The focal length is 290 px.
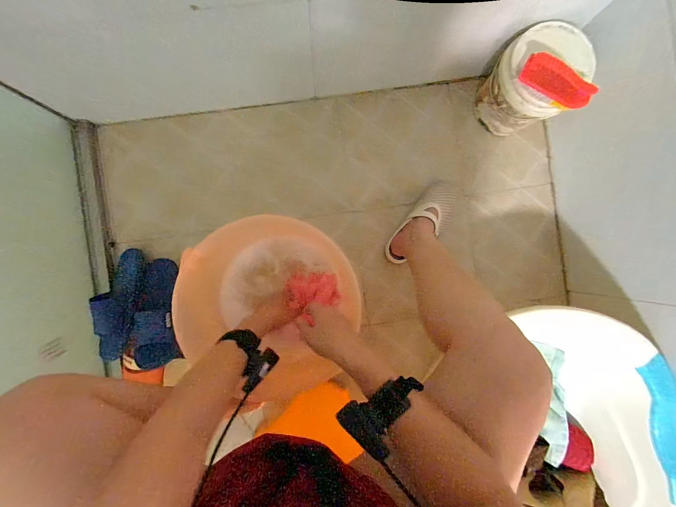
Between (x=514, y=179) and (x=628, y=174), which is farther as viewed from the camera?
(x=514, y=179)

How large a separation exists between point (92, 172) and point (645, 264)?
1.248 meters

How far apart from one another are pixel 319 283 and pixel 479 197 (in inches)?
21.24

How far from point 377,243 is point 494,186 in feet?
1.202

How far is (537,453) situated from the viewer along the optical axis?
0.648 m

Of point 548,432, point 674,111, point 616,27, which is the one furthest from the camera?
point 548,432

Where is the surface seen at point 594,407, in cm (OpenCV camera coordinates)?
(58.7, 35.3, 65.5)

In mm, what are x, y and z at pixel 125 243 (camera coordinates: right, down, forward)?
(-526, -26, 708)

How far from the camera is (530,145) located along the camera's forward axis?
2.453ft

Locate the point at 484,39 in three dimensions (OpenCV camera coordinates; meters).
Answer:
(0.346, -0.507, 0.674)

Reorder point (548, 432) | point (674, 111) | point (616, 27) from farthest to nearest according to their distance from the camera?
point (548, 432) → point (616, 27) → point (674, 111)

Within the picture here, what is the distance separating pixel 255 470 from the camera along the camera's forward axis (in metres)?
0.400

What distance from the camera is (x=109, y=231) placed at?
27.63 inches

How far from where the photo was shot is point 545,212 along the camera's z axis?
2.490 ft

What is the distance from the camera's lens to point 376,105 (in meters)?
0.742

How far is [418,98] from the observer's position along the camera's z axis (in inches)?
30.12

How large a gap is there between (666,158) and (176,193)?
3.464 feet

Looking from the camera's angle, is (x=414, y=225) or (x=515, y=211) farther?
(x=515, y=211)

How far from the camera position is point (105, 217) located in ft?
2.273

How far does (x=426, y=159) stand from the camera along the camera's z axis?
80.0 cm

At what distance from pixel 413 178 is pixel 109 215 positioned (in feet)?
2.590

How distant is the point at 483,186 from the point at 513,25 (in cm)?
36.1

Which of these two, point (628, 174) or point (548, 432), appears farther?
point (548, 432)
